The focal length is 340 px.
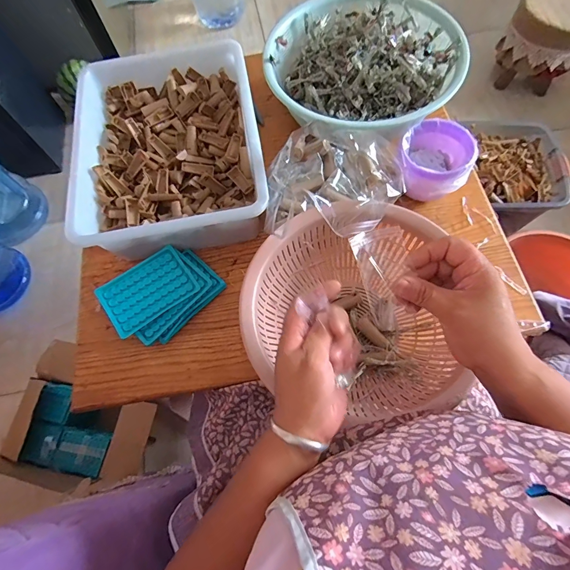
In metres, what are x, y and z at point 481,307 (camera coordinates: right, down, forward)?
(0.163, 0.019, 0.286)

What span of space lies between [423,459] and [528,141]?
3.709ft

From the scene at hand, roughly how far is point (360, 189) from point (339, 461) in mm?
363

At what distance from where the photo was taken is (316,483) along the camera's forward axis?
24.1 cm

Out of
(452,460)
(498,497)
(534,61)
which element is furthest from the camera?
(534,61)

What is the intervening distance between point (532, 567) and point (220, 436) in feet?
1.290

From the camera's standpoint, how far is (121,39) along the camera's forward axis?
156.2cm

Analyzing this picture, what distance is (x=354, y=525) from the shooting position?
0.202 metres

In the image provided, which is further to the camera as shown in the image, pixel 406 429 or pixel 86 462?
pixel 86 462

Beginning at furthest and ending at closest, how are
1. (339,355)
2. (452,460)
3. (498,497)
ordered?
1. (339,355)
2. (452,460)
3. (498,497)

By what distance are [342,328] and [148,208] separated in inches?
14.77

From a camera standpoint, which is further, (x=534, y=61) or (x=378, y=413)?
(x=534, y=61)

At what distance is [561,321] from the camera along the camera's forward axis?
66.8 cm

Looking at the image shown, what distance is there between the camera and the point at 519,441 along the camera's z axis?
243 mm

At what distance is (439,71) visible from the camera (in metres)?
0.580

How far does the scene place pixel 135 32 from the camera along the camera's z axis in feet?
5.123

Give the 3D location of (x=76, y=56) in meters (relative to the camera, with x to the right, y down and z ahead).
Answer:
(-0.784, -0.856, 1.288)

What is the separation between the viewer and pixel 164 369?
510 millimetres

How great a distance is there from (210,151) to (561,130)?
1423mm

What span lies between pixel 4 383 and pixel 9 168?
70.1cm

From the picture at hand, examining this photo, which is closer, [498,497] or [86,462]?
[498,497]

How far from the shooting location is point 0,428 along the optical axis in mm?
977

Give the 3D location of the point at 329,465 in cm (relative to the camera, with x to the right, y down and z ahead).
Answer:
(3.4, 13.7, 26.0)
